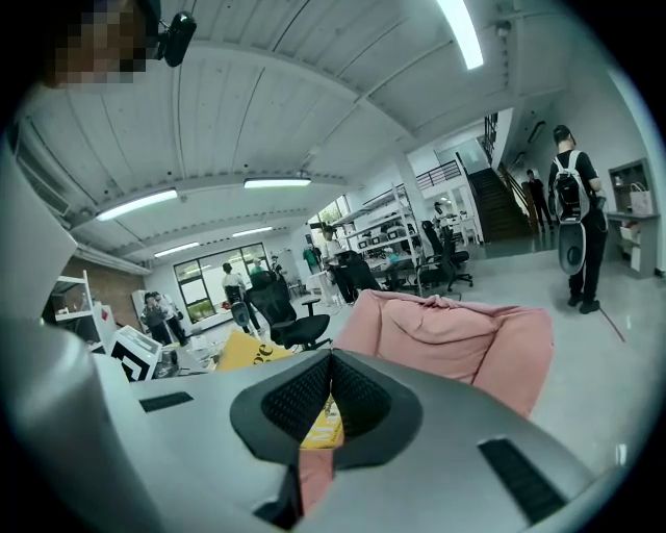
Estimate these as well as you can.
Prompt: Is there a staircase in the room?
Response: Yes, there is a staircase toward the back on the right.

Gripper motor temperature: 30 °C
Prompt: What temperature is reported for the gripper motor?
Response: The gripper motor temperature is reported as 30 °C.

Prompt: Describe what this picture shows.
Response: A fisheye view past a gripper shows a bright, open workspace with office chairs, shelves, a staircase, several people and a soft pink item in front.

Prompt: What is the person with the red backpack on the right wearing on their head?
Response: The backpack is white, not red, and that person is wearing a dark cap.

Prompt: what is the distance from camera to the seat at pixel (449, 334) minus the distance to the spot at pixel (293, 375)
Response: 0.24 metres

